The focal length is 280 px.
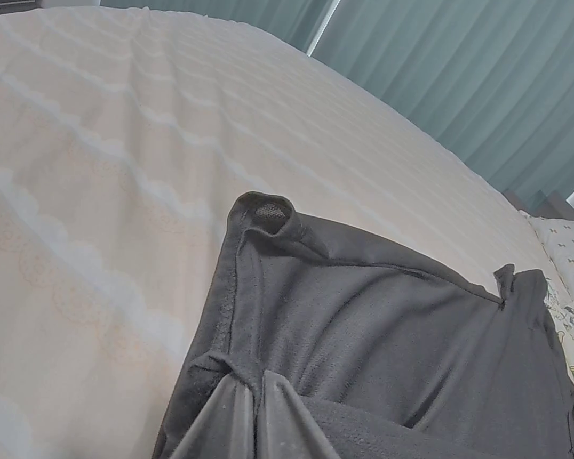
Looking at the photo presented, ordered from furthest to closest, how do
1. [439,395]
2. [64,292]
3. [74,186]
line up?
[439,395] > [74,186] > [64,292]

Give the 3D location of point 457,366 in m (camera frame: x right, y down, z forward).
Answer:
(0.142, 0.110, 0.195)

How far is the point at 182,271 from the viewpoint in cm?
14.7

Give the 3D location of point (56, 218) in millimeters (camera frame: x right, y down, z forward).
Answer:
(-129, -7, 124)

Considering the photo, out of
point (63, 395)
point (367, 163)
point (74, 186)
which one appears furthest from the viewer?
point (367, 163)

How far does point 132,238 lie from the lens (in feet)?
0.467

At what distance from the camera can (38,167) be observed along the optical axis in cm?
13.6

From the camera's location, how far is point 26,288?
0.094 metres

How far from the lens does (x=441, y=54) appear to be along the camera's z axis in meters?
1.202

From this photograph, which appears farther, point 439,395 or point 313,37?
point 313,37

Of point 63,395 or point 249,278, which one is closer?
point 63,395

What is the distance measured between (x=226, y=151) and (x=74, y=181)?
136mm

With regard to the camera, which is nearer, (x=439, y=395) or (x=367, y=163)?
(x=439, y=395)

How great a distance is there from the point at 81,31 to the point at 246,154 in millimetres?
380

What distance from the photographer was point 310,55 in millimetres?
1385

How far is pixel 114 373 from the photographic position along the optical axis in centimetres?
9.5

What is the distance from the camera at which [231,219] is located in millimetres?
182

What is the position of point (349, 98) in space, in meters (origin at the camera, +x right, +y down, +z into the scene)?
(0.188, -0.381, 0.763)

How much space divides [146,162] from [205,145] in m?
0.062

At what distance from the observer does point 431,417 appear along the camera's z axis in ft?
0.491

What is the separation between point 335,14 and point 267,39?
583mm

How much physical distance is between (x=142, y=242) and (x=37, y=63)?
0.291 metres

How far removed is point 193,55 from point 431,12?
1364 mm
